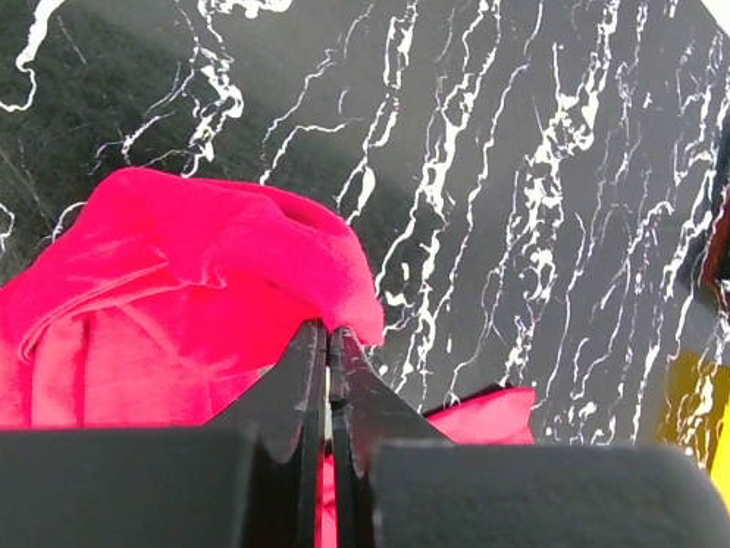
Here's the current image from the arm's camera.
**Question:** Please tell me the depth of the point at <573, 190> as seen from the camera.
**Answer:** 48.2 centimeters.

**Question:** In this picture, how far from the camera is the point at <351, 265>?
**Answer:** 18.1 centimeters.

**Question:** Report the depth value at the point at <143, 494>.
**Answer:** 3.2 centimeters.

